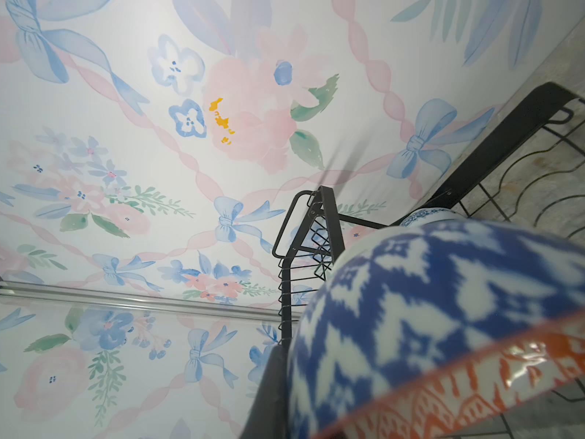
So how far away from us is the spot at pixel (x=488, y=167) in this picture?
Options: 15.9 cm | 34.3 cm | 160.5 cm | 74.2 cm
34.3 cm

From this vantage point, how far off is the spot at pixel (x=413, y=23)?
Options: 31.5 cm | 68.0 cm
31.5 cm

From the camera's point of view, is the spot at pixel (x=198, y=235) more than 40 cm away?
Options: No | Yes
Yes

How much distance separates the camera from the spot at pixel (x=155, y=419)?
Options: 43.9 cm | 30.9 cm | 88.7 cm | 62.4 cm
62.4 cm

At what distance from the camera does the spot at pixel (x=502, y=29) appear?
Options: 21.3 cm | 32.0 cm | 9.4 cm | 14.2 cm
32.0 cm

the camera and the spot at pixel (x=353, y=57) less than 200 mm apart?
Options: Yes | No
No

